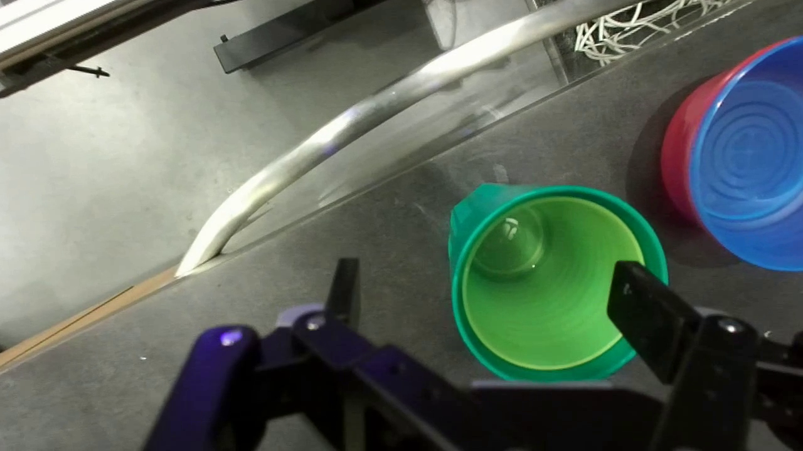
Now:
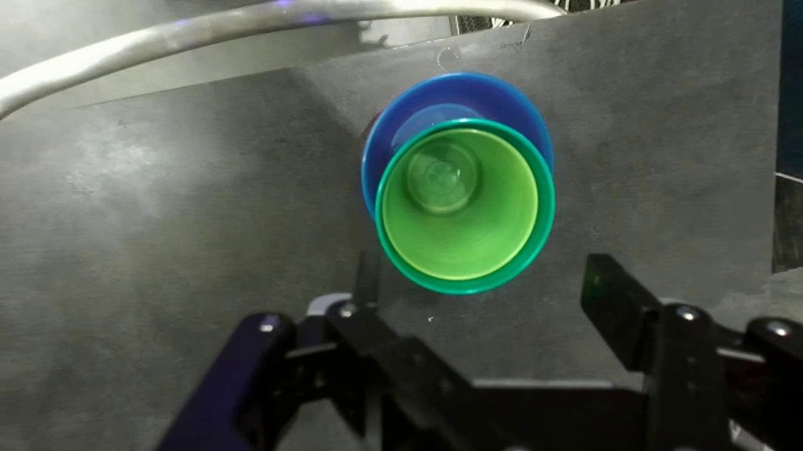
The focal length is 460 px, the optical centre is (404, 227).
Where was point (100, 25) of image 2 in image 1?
[209, 122]
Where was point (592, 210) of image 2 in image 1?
out of view
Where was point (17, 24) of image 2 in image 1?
[141, 143]
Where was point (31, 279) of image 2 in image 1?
hidden
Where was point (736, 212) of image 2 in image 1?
out of view
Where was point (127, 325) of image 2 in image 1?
hidden
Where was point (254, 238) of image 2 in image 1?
hidden
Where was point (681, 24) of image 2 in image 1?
out of view
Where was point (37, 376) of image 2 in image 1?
out of view
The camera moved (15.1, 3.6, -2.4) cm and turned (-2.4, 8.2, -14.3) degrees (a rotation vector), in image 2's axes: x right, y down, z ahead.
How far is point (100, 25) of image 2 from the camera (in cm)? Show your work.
Same point in image 1: (209, 122)
Lens distortion: small
Without the rotation = (209, 122) rotated by (2.4, -8.2, 14.3) degrees = (162, 36)
Disparity in x = 162 - 100 = 62 px
Pixels from centre = 162 - 404 = -242 px
Depth = (focal length × move right - pixels from centre × move ahead) / disparity = (460 × 15.1 - (-242) × (-2.4)) / 62 = (6946 - 580.8) / 62 = 6365.2 / 62 = 102.7 cm
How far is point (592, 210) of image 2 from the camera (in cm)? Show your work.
Same point in image 1: out of view, so can't triangulate
Estimated depth ≈ 35.4 cm
